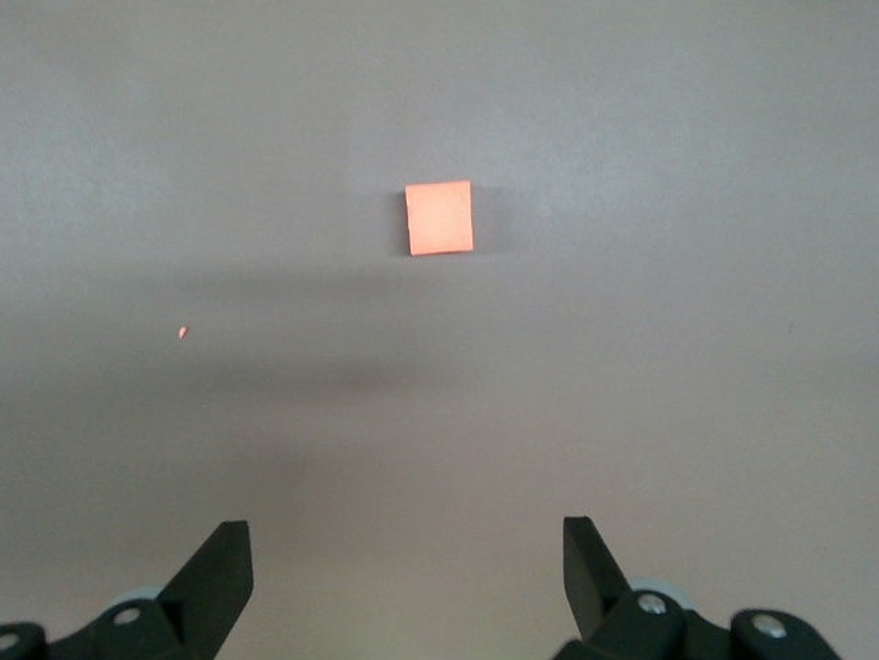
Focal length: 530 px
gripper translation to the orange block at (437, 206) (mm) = right by 9, up by 136 and forward by 342
